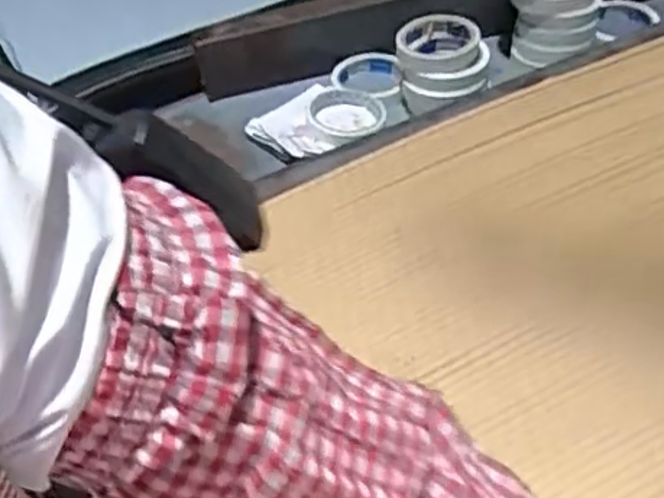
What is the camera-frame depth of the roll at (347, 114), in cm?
95.1
